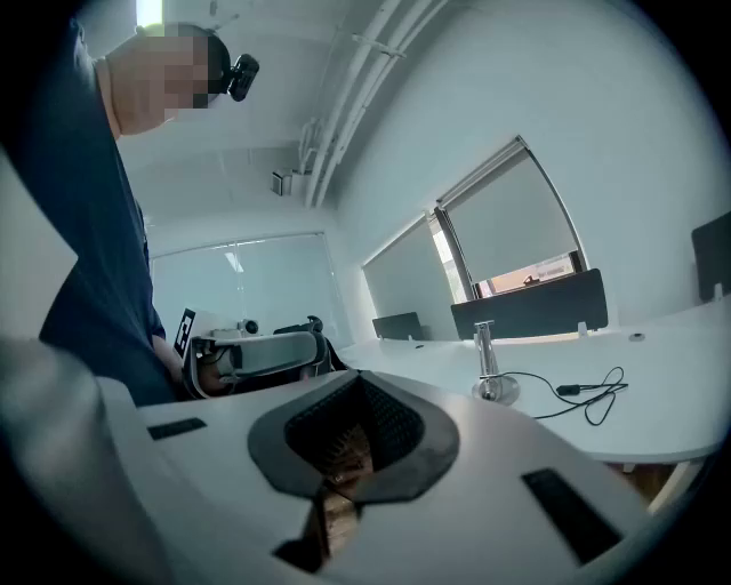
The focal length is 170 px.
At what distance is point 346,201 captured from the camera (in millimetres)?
2315

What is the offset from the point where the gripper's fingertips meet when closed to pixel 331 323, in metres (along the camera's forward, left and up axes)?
(2.094, 0.403, -0.408)

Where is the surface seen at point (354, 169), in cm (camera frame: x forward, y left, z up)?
(196.5, 11.0, 153.7)

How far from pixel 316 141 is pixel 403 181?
117.7 cm

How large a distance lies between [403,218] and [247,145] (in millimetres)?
2682

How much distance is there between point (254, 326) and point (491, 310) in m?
1.039

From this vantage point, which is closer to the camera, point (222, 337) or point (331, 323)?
point (222, 337)

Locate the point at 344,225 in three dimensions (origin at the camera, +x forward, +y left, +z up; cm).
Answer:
(250.0, 28.4, 95.1)

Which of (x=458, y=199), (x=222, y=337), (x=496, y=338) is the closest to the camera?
(x=222, y=337)

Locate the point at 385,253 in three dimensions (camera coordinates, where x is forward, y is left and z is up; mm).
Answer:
(1965, -259, 414)

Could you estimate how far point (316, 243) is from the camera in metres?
2.387

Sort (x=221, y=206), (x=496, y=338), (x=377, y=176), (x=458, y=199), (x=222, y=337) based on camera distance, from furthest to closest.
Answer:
(x=221, y=206) → (x=377, y=176) → (x=458, y=199) → (x=496, y=338) → (x=222, y=337)

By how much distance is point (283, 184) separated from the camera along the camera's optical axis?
2.175 metres

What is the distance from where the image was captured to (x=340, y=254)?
98.05 inches

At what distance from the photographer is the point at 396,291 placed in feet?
6.222

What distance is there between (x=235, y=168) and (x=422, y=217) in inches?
117.43

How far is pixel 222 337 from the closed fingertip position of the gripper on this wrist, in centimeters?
14.5

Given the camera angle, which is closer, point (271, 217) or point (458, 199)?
point (458, 199)

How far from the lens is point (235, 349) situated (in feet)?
0.403

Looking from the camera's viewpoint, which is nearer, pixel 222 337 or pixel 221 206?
pixel 222 337

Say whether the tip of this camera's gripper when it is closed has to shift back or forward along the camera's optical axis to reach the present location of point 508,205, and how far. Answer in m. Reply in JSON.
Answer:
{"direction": "forward", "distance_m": 0.692}

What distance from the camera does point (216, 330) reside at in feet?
0.487

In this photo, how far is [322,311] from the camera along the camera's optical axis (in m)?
2.195

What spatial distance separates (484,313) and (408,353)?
1.964ft

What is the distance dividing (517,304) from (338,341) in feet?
6.385

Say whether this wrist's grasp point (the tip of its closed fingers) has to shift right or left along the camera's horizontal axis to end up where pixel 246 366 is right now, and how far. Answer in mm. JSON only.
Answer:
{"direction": "left", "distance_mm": 90}

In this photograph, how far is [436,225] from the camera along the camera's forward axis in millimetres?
1364
